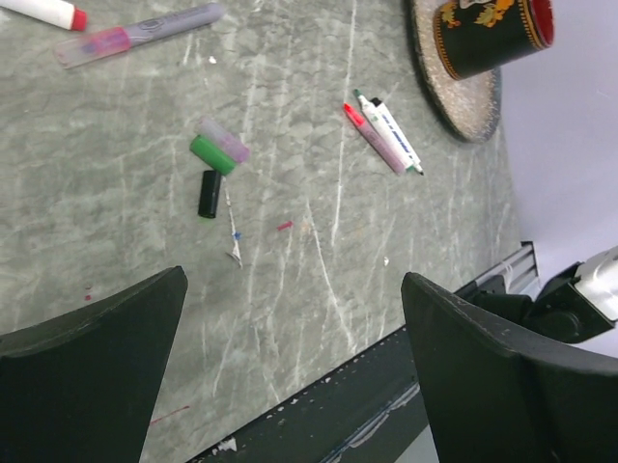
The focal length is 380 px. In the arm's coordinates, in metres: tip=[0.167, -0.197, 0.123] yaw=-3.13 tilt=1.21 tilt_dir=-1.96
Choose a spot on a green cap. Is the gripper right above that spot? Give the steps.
Green cap: at (203, 147)
Spot straight below the gripper: (166, 282)
Gap right in the picture ≈ 0.014 m
Gap up in the picture ≈ 0.089 m
Picture right, in the arm's axes = (cos(yaw), sin(yaw)) = (cos(-3.13), sin(-3.13)) = (-1.000, -0.012)
Picture up, in the arm's axes = (-sin(yaw), cos(yaw)) = (0.012, -1.000)
Move = gap right × picture right + gap up × picture up = 0.014 × (-1.000, -0.012) + 0.089 × (0.012, -1.000) = (-0.013, -0.089) m
New position = tip + move = (0.167, -0.197) + (-0.013, -0.089) = (0.154, -0.286) m
Length of the move = √((-0.013)² + (-0.089)²) = 0.090 m
Lined up (within 0.02 m)? 0.090 ≥ 0.02, so no
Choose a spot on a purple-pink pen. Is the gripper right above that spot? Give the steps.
Purple-pink pen: at (361, 124)
Spot straight below the gripper: (166, 282)
Gap right in the picture ≈ 0.177 m
Gap up in the picture ≈ 0.156 m
Picture right, in the arm's axes = (cos(yaw), sin(yaw)) = (cos(-3.13), sin(-3.13)) = (-1.000, -0.012)
Picture up, in the arm's axes = (-sin(yaw), cos(yaw)) = (0.012, -1.000)
Move = gap right × picture right + gap up × picture up = 0.177 × (-1.000, -0.012) + 0.156 × (0.012, -1.000) = (-0.175, -0.158) m
New position = tip + move = (0.167, -0.197) + (-0.175, -0.158) = (-0.008, -0.355) m
Length of the move = √((-0.175)² + (-0.158)²) = 0.236 m
Lined up (within 0.02 m)? 0.236 ≥ 0.02, so no
